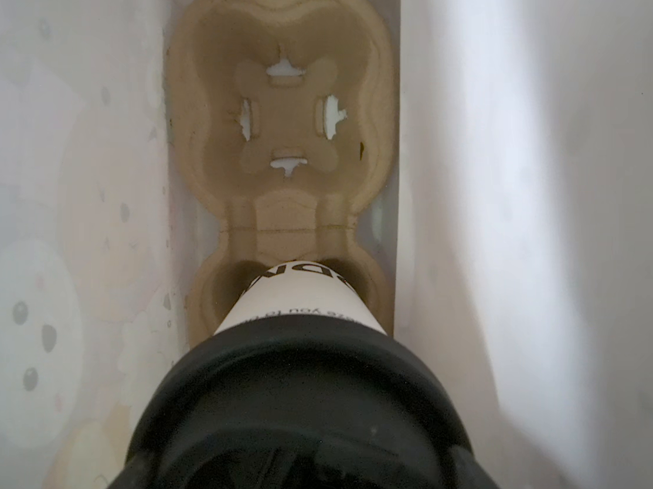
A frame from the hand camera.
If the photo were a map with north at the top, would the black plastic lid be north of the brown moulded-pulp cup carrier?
No
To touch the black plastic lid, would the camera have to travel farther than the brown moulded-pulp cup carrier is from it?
No
